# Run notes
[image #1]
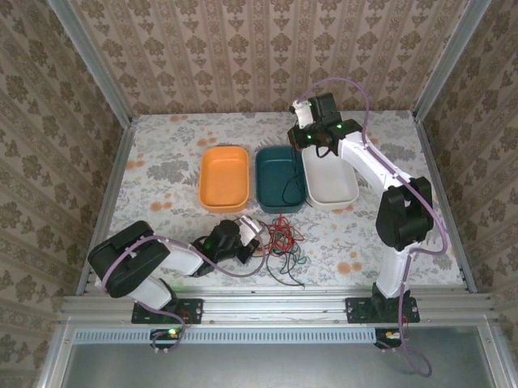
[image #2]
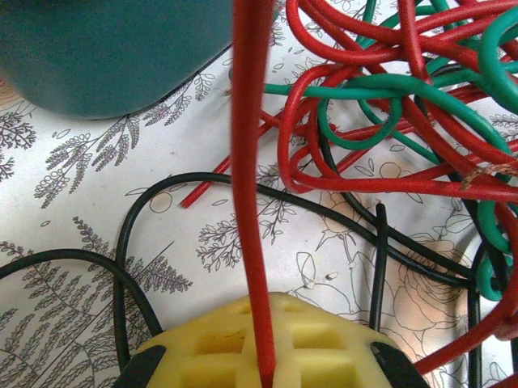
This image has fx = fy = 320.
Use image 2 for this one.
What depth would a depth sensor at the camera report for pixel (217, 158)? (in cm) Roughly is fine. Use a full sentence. The depth at pixel (217, 158) is 12 cm.
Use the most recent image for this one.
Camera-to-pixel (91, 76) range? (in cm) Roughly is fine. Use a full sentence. From the look of it, pixel (91, 76) is 10 cm from the camera.
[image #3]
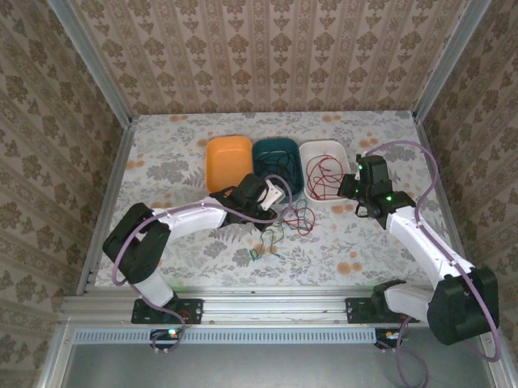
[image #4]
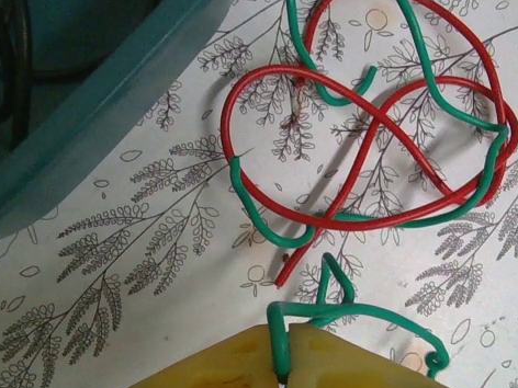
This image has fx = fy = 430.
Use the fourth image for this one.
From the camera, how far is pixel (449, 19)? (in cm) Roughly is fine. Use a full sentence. Pixel (449, 19) sits 16 cm from the camera.
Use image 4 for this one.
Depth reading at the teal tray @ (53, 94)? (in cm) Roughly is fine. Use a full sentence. Relative to the camera, the teal tray @ (53, 94) sits at a depth of 14 cm.
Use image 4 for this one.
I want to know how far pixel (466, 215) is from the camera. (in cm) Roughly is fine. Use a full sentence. The depth at pixel (466, 215) is 16 cm.
